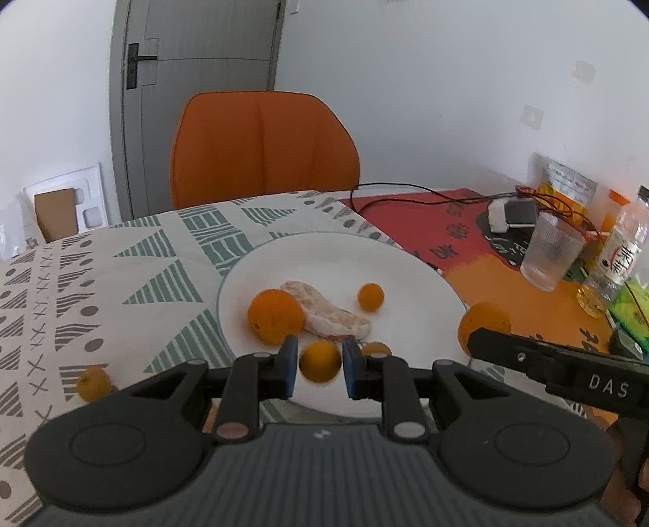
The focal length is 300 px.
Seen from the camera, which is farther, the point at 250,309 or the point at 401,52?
the point at 401,52

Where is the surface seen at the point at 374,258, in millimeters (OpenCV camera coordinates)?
(54, -12, 306)

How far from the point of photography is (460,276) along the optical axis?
0.368m

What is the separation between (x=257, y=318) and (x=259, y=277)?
55 mm

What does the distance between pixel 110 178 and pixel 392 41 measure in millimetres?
1403

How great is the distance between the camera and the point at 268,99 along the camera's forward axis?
658 mm

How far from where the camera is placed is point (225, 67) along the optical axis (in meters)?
1.234

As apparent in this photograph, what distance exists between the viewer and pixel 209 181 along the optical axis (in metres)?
0.573

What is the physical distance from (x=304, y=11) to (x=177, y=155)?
3.920ft

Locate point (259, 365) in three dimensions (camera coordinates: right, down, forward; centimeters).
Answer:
(-2.1, 3.2, 9.7)

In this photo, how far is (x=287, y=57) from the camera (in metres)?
1.274

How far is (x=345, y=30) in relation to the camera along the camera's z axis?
92.1 cm

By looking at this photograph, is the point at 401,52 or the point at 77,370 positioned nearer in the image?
the point at 77,370

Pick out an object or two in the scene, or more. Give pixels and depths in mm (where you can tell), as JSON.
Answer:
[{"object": "orange chair", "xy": [264, 146], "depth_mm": 681}, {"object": "bottle", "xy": [612, 259]}, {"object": "charger", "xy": [511, 212], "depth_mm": 480}, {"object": "ribbed glass", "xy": [551, 253]}, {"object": "small orange", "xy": [319, 360], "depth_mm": 130}, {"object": "white plate", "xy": [405, 259], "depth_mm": 299}]

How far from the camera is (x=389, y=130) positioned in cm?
93.6

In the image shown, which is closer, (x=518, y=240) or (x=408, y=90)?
(x=518, y=240)

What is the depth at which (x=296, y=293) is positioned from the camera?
0.256 meters

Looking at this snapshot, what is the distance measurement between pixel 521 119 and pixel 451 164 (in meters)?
0.262
